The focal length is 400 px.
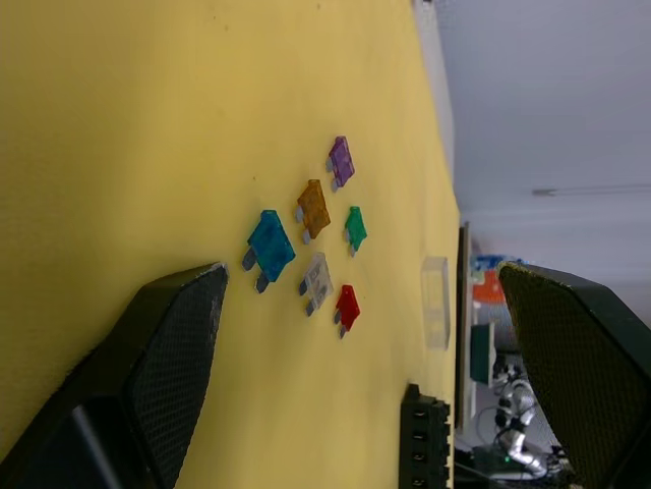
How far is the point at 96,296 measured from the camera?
70 millimetres

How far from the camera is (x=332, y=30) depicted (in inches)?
7.09

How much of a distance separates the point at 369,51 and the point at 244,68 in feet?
0.48

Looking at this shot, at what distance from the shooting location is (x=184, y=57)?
9.3 centimetres

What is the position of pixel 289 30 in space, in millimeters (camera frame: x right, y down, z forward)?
(-13, -77, 141)

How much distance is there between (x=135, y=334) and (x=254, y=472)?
7.4cm

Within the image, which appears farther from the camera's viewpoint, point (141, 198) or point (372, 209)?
point (372, 209)

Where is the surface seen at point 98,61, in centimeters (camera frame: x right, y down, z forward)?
(-4.2, -3.4, 7.2)

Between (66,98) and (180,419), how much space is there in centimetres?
5.9

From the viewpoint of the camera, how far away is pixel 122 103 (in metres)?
0.08

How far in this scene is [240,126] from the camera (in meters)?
0.11

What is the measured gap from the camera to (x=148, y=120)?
0.272 feet

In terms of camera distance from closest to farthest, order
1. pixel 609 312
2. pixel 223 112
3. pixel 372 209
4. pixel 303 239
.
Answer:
pixel 609 312
pixel 223 112
pixel 303 239
pixel 372 209

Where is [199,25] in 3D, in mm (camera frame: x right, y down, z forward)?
(-31, -55, 98)

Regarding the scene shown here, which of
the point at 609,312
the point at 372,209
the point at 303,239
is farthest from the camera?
the point at 372,209

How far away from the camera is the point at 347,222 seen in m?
0.20

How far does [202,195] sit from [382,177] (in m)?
0.18

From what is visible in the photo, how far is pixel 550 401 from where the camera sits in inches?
3.02

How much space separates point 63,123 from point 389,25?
27.2 centimetres

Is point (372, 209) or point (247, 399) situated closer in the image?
point (247, 399)

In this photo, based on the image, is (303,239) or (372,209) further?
(372,209)

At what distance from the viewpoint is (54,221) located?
64 mm
